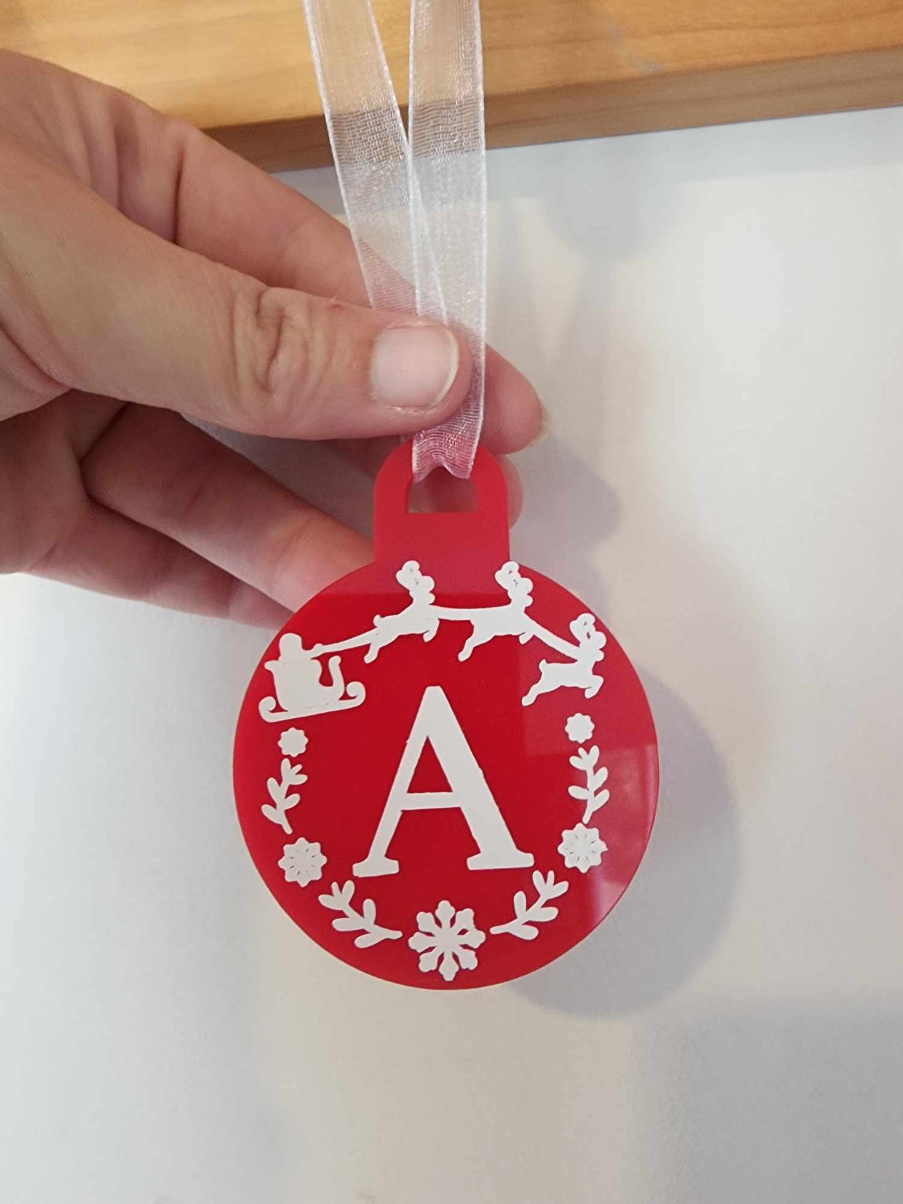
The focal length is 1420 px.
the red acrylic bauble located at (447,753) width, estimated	7 cm.
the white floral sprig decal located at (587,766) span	2 cm.
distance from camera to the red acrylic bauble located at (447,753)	23 cm.
